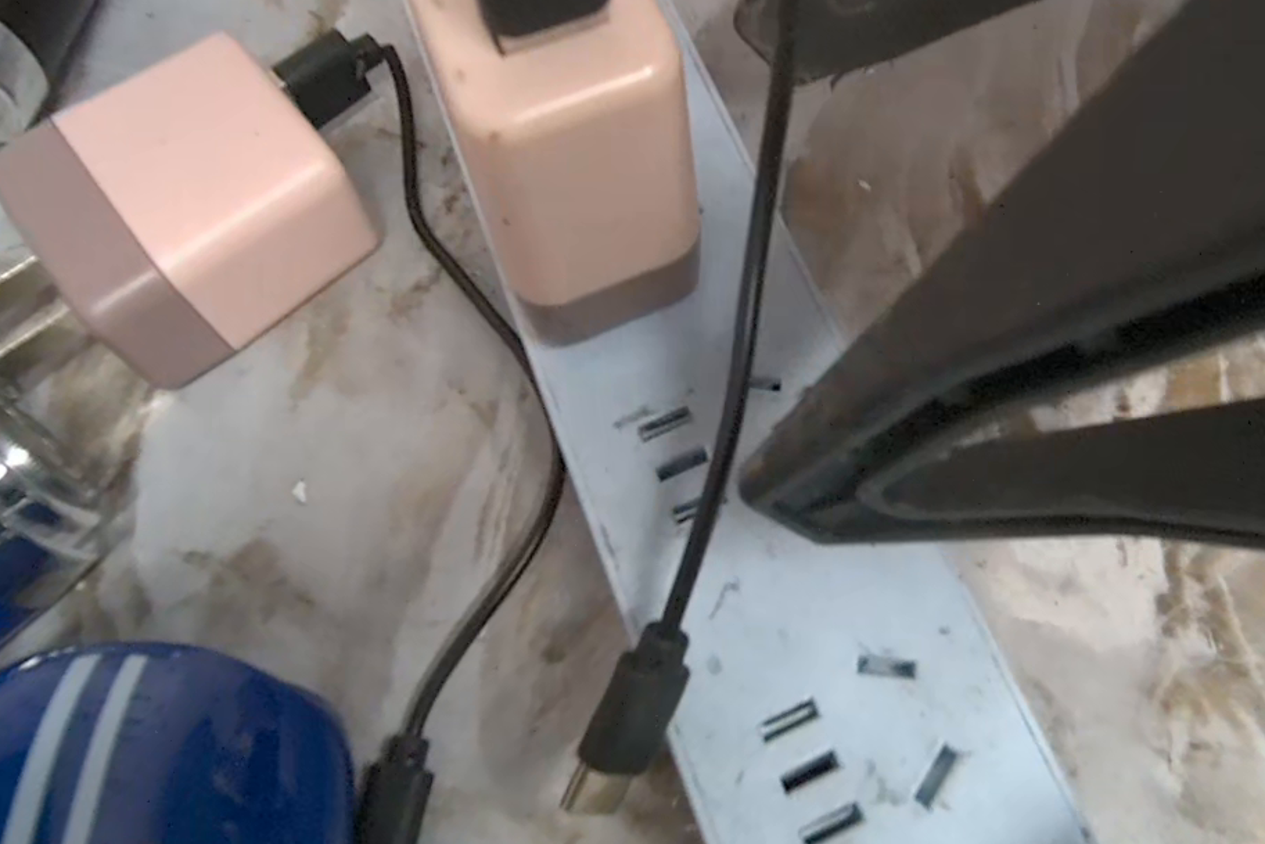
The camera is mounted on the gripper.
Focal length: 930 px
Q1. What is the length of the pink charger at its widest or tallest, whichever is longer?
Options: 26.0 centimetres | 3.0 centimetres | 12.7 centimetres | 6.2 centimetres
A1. 6.2 centimetres

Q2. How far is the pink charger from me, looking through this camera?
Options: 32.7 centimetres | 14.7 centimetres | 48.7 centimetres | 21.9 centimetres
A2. 14.7 centimetres

